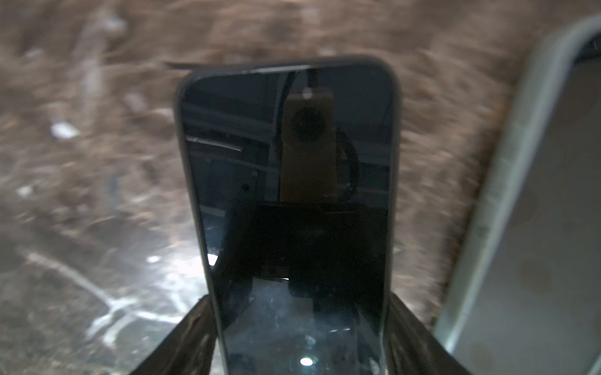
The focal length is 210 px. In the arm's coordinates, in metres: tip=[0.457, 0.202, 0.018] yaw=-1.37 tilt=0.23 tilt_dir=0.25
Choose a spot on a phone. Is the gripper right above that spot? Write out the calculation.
Phone: at (291, 323)
Spot straight below the gripper: (298, 305)
Gap right in the image ~ -0.003 m
Gap up in the image ~ -0.005 m
Image right, in the arm's axes = (cos(yaw), sin(yaw)) = (cos(-1.37), sin(-1.37)) = (0.199, -0.980)
Image up, in the arm's axes = (-sin(yaw), cos(yaw)) = (0.980, 0.199)
Move = gap right * image right + gap up * image up = -0.003 * (0.199, -0.980) + (-0.005) * (0.980, 0.199) = (-0.005, 0.002) m
Target = tip + move = (0.457, 0.202) + (-0.005, 0.002) = (0.452, 0.204) m
Length of the move = sqrt((-0.005)**2 + 0.002**2) = 0.005 m
Lined up (within 0.02 m)? 0.005 < 0.02, so yes
